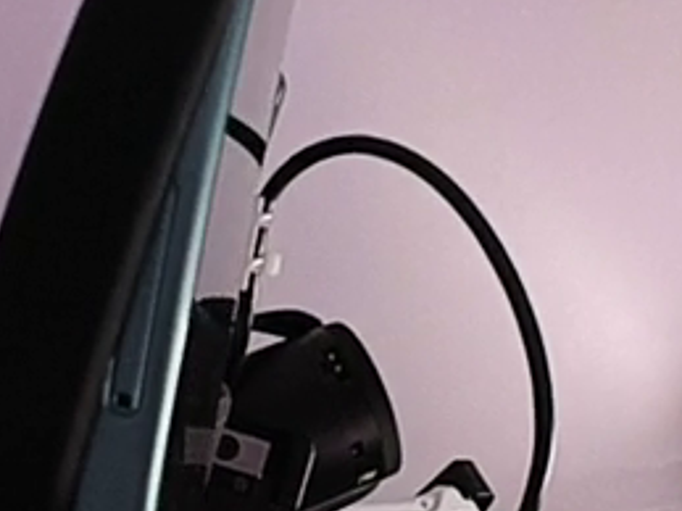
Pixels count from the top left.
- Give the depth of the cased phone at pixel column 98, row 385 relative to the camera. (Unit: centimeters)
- 6.7 centimeters.
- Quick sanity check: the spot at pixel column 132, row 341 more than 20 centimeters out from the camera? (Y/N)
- N.
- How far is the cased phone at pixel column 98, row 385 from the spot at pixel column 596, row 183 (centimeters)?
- Roughly 73.2 centimeters.
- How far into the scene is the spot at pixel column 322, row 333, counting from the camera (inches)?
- The depth is 11.4 inches.
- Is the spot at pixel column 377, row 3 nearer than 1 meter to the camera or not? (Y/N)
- Y.
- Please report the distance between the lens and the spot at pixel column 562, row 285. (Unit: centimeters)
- 75.8 centimeters or so.
